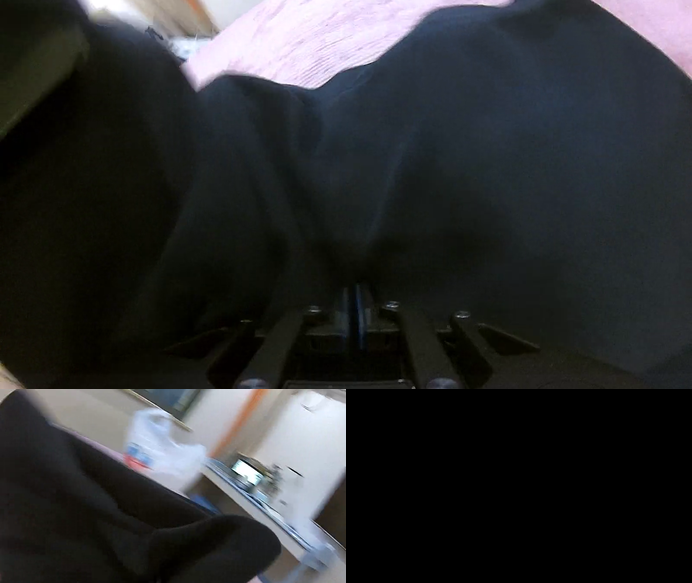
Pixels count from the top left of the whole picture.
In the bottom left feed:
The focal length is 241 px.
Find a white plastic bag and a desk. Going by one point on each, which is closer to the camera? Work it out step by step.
White plastic bag: at (159, 450), depth ≈ 112.9 cm
Desk: at (282, 524), depth ≈ 150.2 cm
Depths: 112.9 < 150.2
Closer to the camera: white plastic bag
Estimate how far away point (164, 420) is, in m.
1.15
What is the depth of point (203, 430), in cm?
220.2
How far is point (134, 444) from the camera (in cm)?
103.2
